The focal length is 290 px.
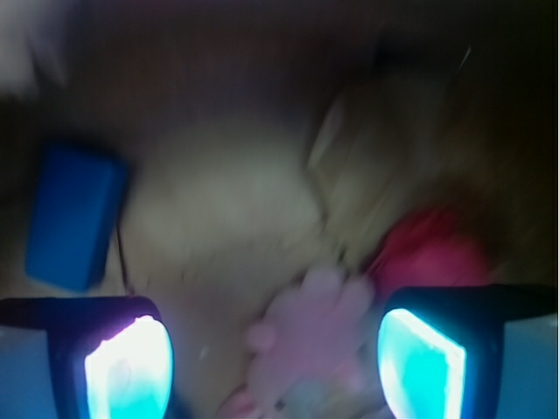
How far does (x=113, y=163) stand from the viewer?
0.385ft

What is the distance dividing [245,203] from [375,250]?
6.0cm

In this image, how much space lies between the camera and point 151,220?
12.4 cm

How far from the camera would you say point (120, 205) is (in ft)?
0.405

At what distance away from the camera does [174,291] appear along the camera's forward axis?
0.125 m

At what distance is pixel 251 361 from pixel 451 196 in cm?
11.6

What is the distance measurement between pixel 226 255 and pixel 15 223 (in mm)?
98

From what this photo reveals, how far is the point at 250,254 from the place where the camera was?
12.6 cm

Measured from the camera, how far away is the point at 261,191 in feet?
0.415

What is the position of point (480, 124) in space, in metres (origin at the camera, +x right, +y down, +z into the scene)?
(0.103, -0.043, 0.130)

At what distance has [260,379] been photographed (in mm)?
123

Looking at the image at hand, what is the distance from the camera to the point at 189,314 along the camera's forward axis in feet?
0.409

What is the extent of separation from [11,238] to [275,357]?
13.1 cm

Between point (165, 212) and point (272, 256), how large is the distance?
0.050 m

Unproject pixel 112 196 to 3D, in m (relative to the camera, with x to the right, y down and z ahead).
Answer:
(-0.064, -0.007, 0.118)

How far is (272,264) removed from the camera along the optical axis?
0.127m

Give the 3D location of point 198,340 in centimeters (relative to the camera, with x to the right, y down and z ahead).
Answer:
(-2.9, 5.5, 12.4)

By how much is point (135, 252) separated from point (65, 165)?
46 mm
